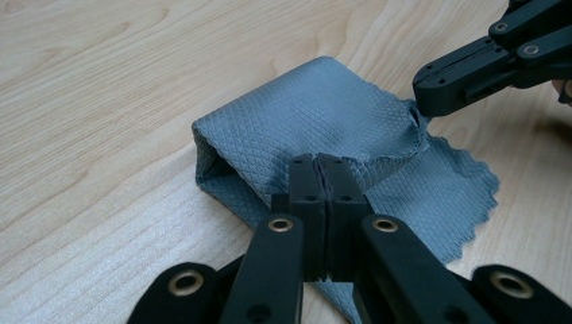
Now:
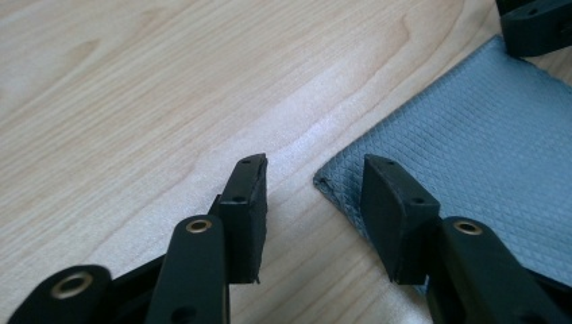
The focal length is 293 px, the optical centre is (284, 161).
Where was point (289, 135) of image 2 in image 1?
[174, 146]
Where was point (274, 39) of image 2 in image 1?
[166, 75]
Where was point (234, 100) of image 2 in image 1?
[128, 120]
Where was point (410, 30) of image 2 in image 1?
[276, 70]
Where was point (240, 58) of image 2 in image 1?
[136, 88]
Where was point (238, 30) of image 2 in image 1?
[135, 67]
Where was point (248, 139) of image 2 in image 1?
[139, 150]
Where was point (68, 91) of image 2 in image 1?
out of view
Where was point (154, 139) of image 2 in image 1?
[49, 153]
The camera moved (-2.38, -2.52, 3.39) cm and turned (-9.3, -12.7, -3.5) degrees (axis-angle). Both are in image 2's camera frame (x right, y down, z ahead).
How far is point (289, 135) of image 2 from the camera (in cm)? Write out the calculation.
Match in image 1: (174, 146)
Lens distortion: small
Corrected for the turn = (174, 146) rotated by (9.3, 12.7, 3.5) degrees = (244, 95)
Disparity in x = 244 − 289 = -45 px
Pixels from centre = 244 − 284 = -40 px
Depth = (focal length × move right − pixels from centre × move ahead) / disparity = (293 × (-2.38) − (-40) × 3.39) / (-45) = (-697.34 − (-135.6)) / (-45) = -561.74 / (-45) = 12.5 cm
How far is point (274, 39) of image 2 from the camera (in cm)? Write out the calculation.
Match in image 1: (166, 75)
Lens distortion: small
Corrected for the turn = (166, 75) rotated by (9.3, 12.7, 3.5) degrees = (238, 22)
Disparity in x = 238 − 274 = -36 px
Pixels from centre = 238 − 284 = -46 px
Depth = (focal length × move right − pixels from centre × move ahead) / disparity = (293 × (-2.38) − (-46) × 3.39) / (-36) = (-697.34 − (-155.94)) / (-36) = -541.4 / (-36) = 15.0 cm
